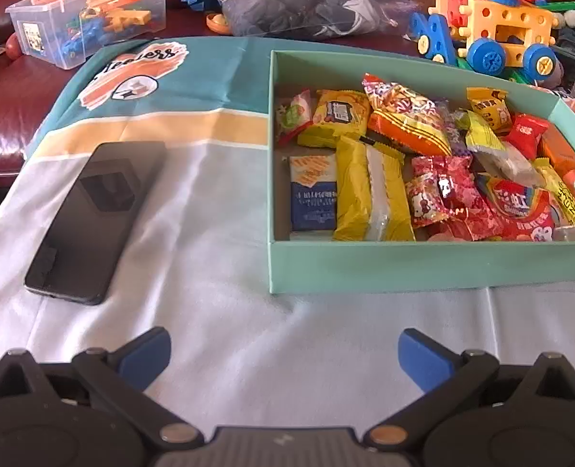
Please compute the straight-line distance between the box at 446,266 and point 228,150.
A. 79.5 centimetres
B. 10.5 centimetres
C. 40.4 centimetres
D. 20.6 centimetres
D. 20.6 centimetres
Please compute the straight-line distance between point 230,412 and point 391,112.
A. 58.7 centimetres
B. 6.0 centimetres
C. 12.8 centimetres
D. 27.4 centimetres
D. 27.4 centimetres
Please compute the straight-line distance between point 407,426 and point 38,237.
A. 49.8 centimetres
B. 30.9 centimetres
B. 30.9 centimetres
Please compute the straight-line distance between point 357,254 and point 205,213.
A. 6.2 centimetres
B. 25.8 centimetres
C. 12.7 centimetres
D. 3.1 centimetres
C. 12.7 centimetres
